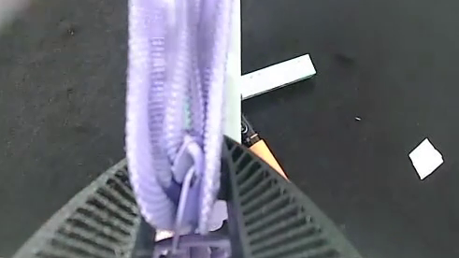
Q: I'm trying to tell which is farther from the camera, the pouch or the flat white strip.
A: flat white strip
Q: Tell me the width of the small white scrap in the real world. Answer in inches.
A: 0.9
